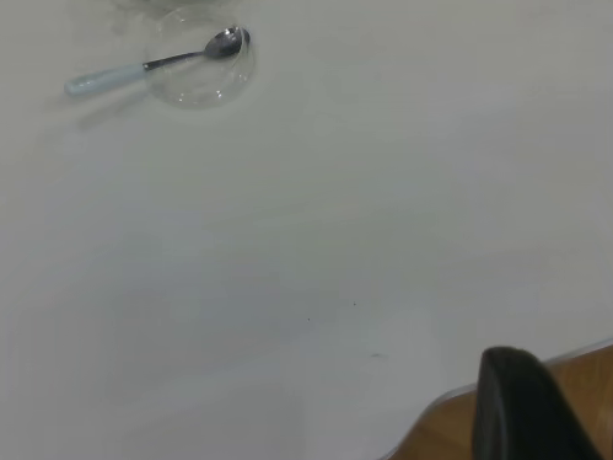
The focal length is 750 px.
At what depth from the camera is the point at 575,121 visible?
0.551m

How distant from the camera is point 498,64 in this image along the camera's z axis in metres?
0.575

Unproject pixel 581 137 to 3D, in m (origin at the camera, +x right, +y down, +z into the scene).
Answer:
(0.196, -0.066, 0.545)

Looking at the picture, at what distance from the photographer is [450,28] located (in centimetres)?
59.1

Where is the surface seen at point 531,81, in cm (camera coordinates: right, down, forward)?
(16.7, -11.0, 56.7)

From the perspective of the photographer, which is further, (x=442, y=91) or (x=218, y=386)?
(x=442, y=91)

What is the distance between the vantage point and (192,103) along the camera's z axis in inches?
22.51

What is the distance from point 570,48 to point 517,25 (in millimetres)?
43

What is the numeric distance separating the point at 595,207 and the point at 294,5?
0.278 meters

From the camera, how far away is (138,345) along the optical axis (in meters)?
0.492

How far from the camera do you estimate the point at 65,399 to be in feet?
1.570

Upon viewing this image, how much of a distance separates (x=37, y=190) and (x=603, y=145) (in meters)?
0.406

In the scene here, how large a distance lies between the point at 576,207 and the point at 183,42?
32.1 centimetres

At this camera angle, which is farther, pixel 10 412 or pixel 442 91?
pixel 442 91

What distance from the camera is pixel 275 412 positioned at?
47.0 cm

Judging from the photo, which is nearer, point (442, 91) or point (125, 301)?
point (125, 301)

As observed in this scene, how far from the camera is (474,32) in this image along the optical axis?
0.588 meters

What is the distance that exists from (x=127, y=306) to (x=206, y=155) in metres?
0.126

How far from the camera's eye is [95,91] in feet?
1.903

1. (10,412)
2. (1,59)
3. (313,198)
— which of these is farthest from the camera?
(1,59)

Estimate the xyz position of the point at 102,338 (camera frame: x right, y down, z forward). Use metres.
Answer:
(-0.134, 0.072, 0.495)

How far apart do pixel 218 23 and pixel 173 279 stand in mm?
220

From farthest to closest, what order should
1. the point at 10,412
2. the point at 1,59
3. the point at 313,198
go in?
the point at 1,59 > the point at 313,198 > the point at 10,412
